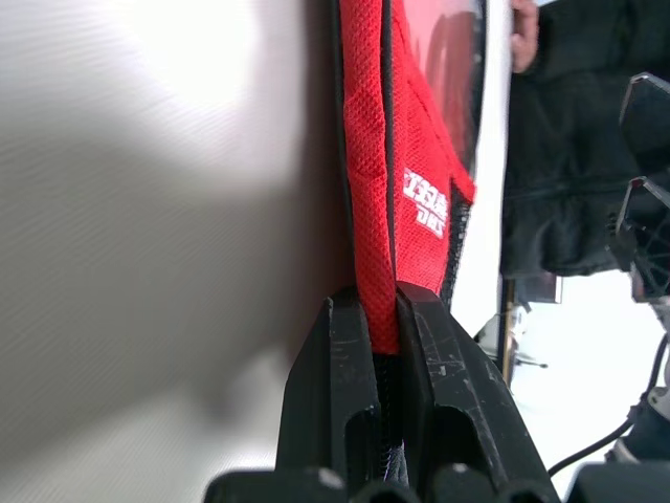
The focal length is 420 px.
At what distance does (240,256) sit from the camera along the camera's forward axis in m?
0.09

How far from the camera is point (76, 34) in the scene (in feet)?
0.19

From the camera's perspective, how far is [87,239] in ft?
0.20

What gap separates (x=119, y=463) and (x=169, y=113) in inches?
2.43

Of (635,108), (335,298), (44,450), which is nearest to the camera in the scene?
(44,450)

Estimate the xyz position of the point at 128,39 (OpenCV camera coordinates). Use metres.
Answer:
(-0.032, -0.033, 0.063)

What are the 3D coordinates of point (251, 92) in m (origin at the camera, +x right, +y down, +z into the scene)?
(-0.018, -0.034, 0.086)

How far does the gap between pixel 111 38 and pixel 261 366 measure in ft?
0.23

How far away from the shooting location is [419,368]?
2.58 inches

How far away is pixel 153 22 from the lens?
0.220ft

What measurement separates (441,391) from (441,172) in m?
0.12

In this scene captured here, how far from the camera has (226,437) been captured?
3.61 inches

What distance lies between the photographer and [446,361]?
0.216 feet

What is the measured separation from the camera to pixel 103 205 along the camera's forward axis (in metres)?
0.06

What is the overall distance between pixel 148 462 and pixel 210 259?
0.04 metres

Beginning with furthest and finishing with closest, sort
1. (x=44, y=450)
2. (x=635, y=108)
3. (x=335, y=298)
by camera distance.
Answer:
1. (x=635, y=108)
2. (x=335, y=298)
3. (x=44, y=450)

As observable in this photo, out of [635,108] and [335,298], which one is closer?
[335,298]

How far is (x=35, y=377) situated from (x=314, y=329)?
1.69 inches

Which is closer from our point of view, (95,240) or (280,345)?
(95,240)

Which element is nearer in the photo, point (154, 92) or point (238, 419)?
point (154, 92)

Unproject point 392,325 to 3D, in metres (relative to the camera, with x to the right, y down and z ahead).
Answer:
(0.011, 0.014, 0.081)

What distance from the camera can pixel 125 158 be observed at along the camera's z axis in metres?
0.07
